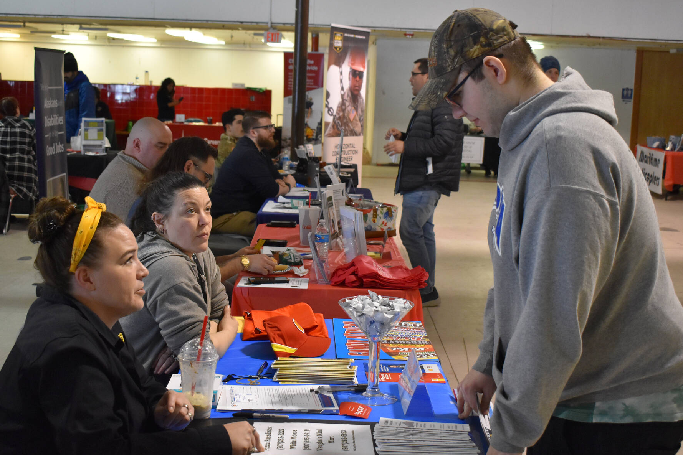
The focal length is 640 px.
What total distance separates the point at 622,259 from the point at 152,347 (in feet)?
4.99

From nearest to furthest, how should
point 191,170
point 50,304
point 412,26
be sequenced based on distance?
1. point 50,304
2. point 191,170
3. point 412,26

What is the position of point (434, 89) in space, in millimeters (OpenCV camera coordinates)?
(193, -285, 1320)

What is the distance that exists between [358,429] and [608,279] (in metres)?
0.71

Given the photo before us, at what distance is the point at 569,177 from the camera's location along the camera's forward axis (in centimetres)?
104

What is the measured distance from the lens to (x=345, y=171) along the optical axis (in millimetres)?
6710

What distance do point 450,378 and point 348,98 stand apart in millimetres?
5686

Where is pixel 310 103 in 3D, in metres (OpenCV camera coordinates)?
(-0.44, -1.74, 8.99)

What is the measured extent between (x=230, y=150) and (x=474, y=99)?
18.4ft

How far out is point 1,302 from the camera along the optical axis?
4.53 m

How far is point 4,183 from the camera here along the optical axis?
6637mm

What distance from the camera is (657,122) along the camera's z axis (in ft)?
42.2

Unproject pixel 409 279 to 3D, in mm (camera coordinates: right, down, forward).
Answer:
(291, 223, 2755)

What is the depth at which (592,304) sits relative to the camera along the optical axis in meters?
1.16

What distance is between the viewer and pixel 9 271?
533 centimetres

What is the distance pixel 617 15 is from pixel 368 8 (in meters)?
4.03

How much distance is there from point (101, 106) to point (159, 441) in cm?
996

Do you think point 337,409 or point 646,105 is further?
point 646,105

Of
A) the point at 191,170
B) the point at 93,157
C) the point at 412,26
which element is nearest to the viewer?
the point at 191,170

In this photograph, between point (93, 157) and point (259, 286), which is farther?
point (93, 157)

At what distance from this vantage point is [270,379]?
1823 mm

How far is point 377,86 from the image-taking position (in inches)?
526

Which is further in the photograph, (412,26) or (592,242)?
(412,26)
